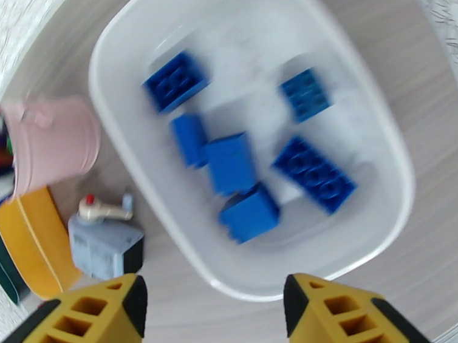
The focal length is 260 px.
[request] What's the planar correction from the current tool axis to the long blue studded brick at 299,161?
(1) 5.7 cm right and 0.2 cm up
(2) 5.7 cm left and 0.2 cm up
[reply] 1
[request] Tell me how to nudge the arm so it's aiming right at the shallow white plastic tub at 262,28.
(1) 3.3 cm right and 9.6 cm down
(2) 3.3 cm left and 9.6 cm down
(3) 3.3 cm right and 9.6 cm up
(4) 3.3 cm left and 9.6 cm up
[reply] 3
[request] Fingertips to the bluish box at 250,213: how far?
(1) 10.4 cm
(2) 19.4 cm
[reply] 1
